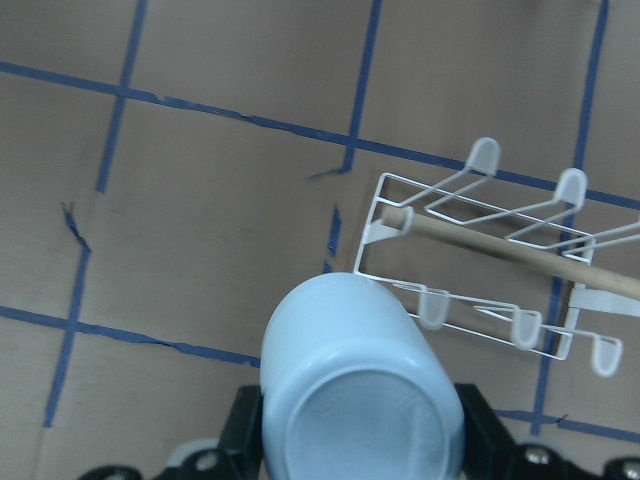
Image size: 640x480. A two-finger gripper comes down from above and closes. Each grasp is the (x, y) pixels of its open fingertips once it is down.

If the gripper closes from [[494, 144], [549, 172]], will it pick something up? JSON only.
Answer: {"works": false, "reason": "finger_hits_object"}

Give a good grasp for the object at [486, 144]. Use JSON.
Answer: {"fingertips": [[470, 186], [491, 130]]}

